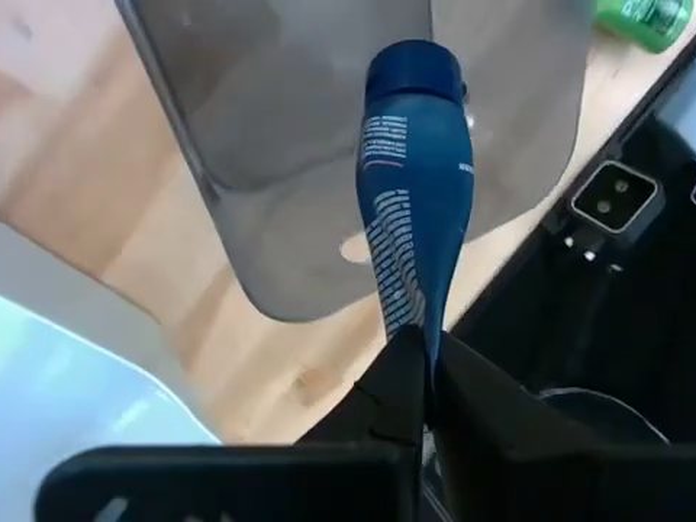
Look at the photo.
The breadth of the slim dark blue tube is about 2.7 cm.
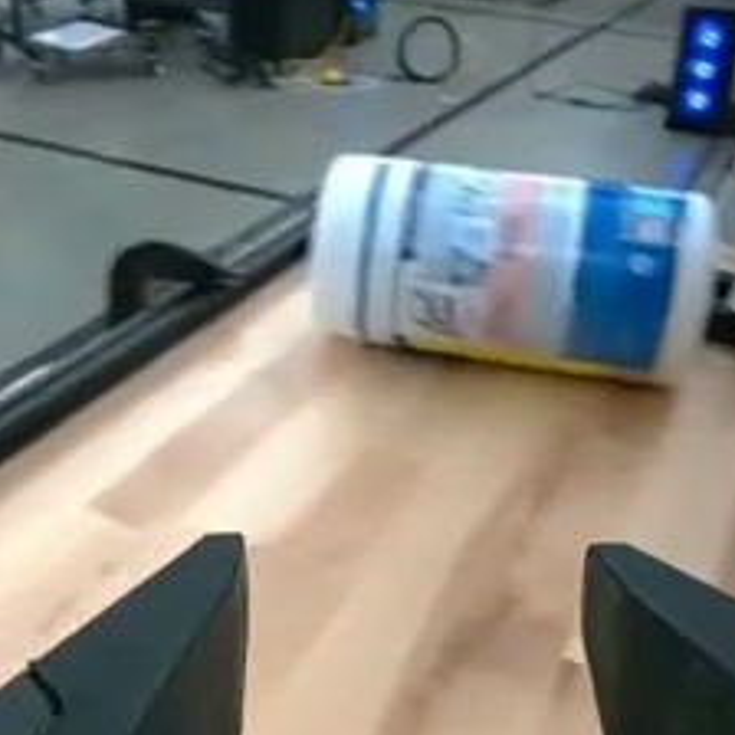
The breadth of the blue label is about 9.9 cm.
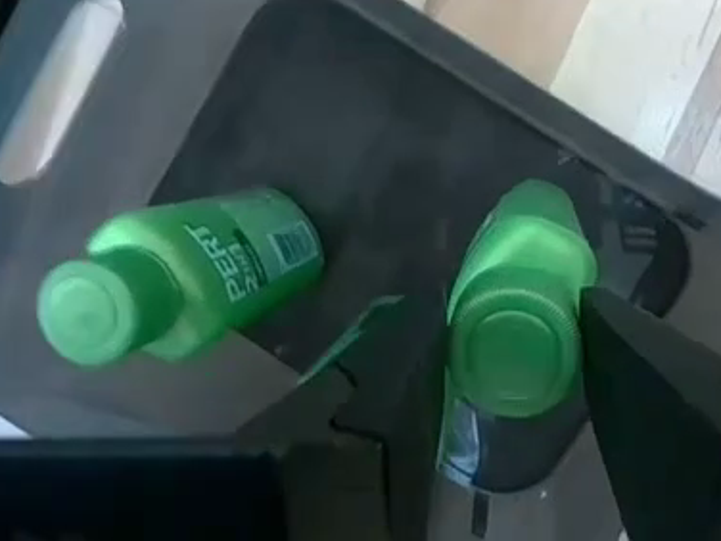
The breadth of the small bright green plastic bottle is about 3.6 cm.
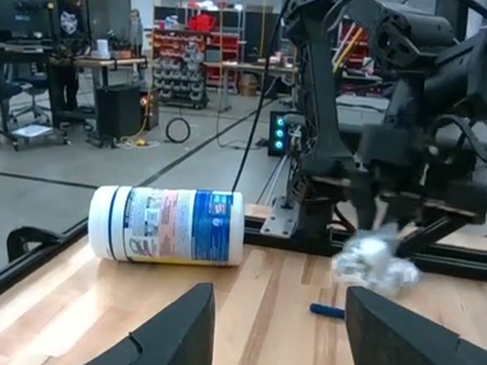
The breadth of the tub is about 9.9 cm.
